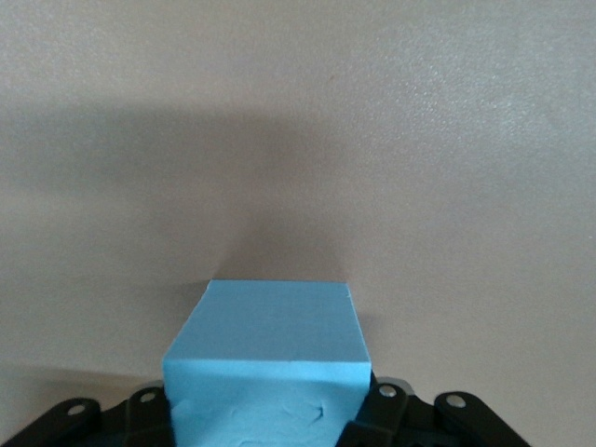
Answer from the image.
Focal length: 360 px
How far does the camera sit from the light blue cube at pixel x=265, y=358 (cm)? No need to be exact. 10 cm
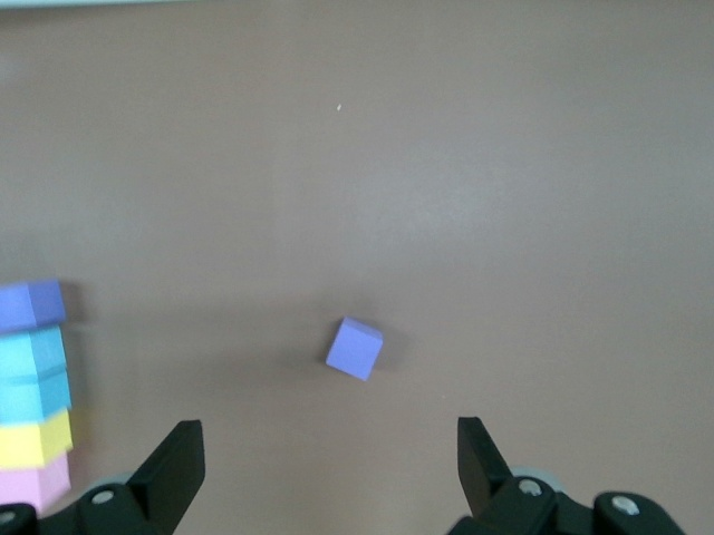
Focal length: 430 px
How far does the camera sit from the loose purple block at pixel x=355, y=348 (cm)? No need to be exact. 58 cm
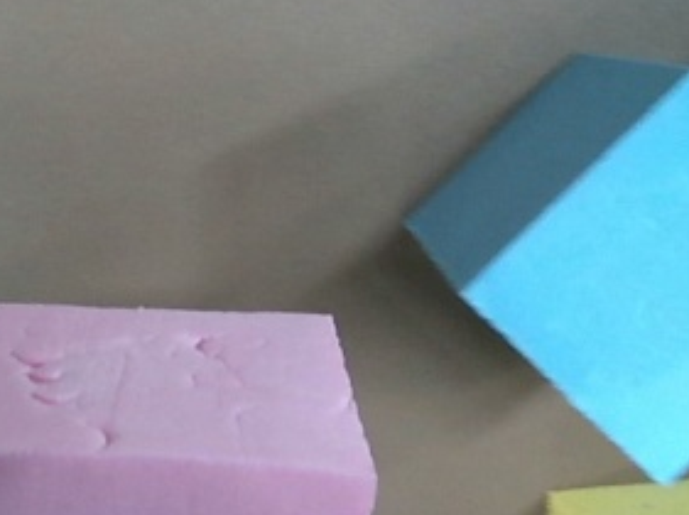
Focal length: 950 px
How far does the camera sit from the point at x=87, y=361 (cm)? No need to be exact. 15 cm
